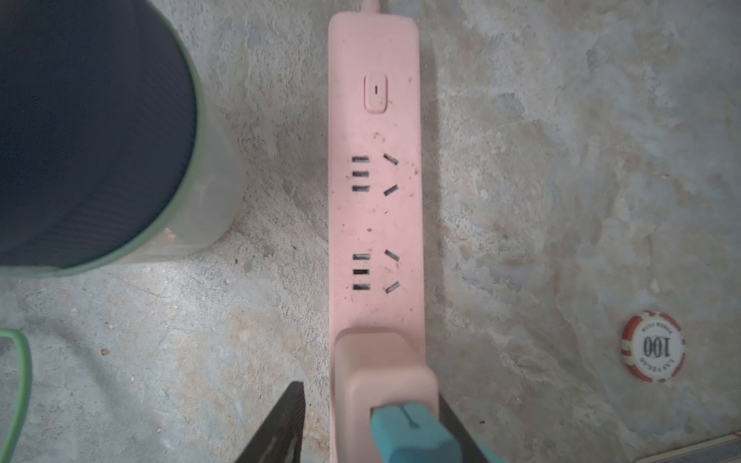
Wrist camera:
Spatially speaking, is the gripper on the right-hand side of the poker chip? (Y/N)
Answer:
N
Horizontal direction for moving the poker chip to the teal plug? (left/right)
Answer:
Left
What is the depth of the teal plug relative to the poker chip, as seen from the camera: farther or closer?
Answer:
Closer
